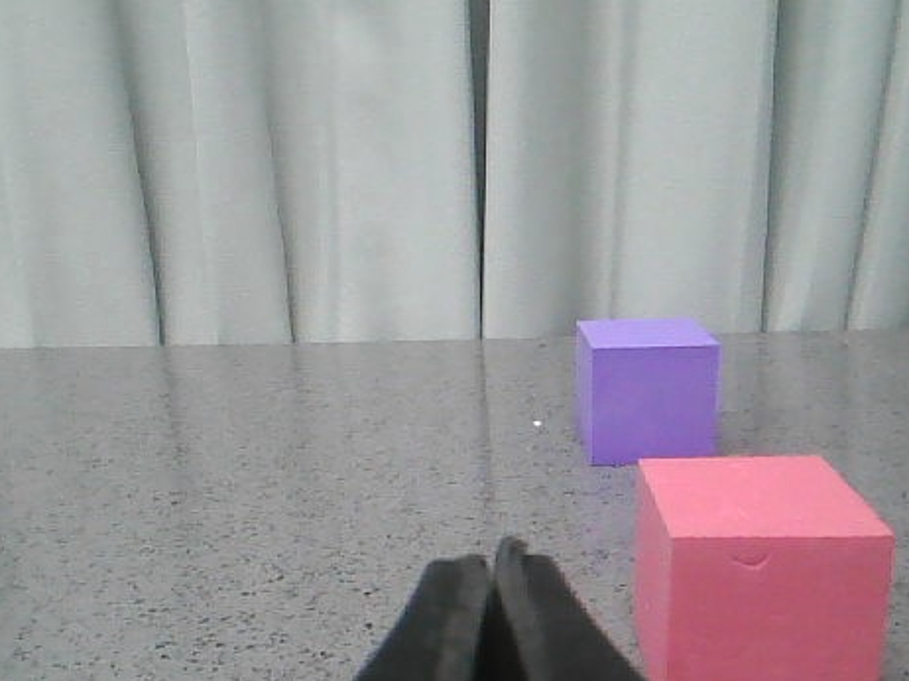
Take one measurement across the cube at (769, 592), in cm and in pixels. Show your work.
Real size ≈ 7.5 cm
Edges: (636, 592), (888, 592)
Size in the image = 888 − 636 = 252 px
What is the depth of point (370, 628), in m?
0.332
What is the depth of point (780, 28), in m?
0.678
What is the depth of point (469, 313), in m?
0.731
